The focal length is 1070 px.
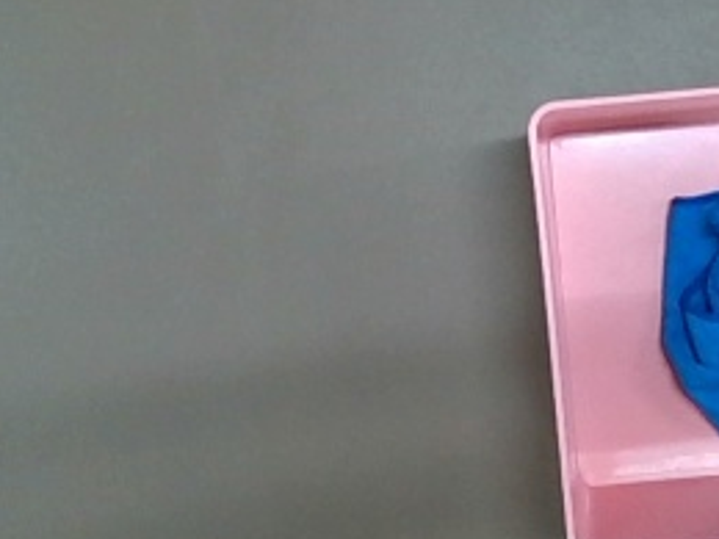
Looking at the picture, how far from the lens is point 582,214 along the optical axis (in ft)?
2.066

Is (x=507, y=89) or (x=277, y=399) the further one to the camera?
(x=277, y=399)

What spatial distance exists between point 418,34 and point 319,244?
0.139 metres

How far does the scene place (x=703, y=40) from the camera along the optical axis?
609 mm

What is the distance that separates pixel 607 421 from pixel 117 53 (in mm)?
367

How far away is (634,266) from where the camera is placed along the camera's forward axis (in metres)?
0.627

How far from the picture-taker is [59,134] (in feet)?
2.227

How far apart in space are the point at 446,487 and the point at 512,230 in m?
0.164

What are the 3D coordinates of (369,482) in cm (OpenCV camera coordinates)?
(0.7, 13.2, 66.8)

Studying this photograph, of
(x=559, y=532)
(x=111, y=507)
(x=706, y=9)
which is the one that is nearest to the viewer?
(x=706, y=9)

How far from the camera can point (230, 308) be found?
67.2 centimetres

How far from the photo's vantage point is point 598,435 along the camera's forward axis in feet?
2.101

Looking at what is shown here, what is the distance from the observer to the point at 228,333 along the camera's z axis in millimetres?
673

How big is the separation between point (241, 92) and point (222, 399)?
18.7 cm

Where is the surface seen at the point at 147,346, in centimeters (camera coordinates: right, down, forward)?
(-12.7, 4.8, 68.3)

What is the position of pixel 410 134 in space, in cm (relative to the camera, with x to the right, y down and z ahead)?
(3.2, -8.0, 64.3)

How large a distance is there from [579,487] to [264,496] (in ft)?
0.649

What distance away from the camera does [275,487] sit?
0.678 metres

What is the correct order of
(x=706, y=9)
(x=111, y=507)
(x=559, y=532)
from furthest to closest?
(x=111, y=507) > (x=559, y=532) > (x=706, y=9)

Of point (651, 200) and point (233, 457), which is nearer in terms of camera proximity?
point (651, 200)

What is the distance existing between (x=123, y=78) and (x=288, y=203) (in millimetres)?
122

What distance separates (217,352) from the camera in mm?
676

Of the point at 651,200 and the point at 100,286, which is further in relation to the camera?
the point at 100,286
